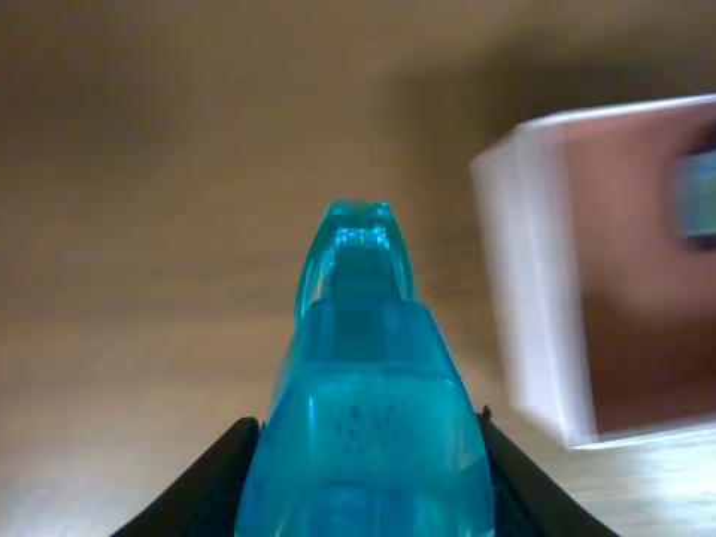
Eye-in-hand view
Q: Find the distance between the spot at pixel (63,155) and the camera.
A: ~34.9 centimetres.
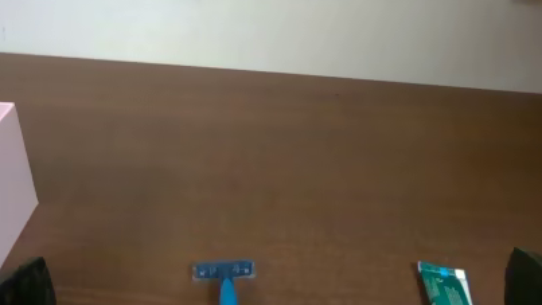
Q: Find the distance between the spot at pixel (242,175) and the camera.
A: ~41.6 centimetres.
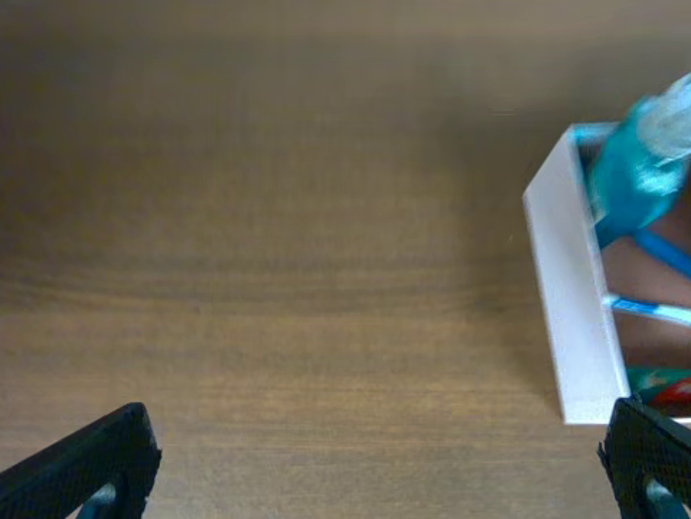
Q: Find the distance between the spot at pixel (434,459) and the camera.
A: ~32.7 centimetres.
